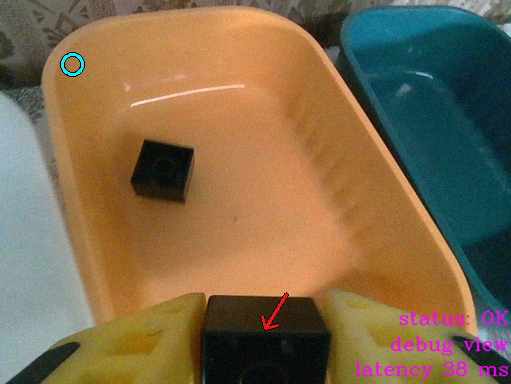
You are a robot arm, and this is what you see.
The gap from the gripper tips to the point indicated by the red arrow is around 2 cm.
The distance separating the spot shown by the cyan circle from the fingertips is 16 cm.
